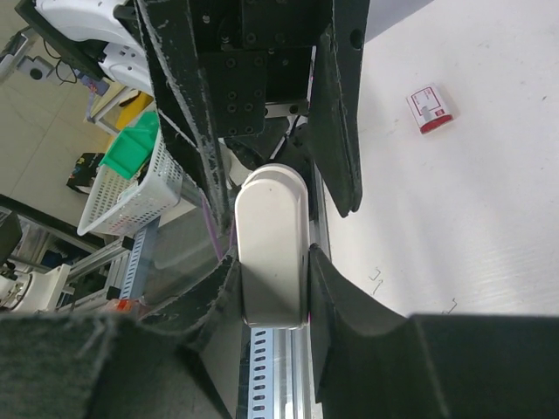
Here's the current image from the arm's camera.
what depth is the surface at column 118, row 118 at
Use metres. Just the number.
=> 2.76
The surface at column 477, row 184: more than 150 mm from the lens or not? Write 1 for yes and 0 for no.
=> 1
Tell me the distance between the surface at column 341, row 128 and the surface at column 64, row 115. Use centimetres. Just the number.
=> 301
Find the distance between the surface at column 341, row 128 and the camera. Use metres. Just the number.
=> 0.16
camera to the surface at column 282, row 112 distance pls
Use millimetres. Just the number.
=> 208
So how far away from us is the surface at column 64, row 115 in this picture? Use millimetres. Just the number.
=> 2561
